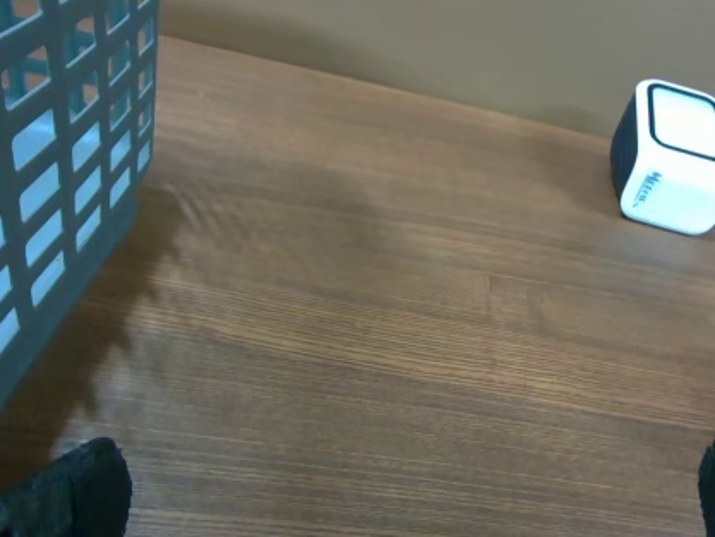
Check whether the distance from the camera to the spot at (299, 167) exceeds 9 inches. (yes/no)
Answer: Yes
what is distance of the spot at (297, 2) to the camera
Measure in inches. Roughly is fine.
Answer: 22 inches
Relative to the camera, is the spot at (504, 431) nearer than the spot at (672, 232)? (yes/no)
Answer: Yes
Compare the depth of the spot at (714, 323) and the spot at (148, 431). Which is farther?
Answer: The spot at (714, 323)
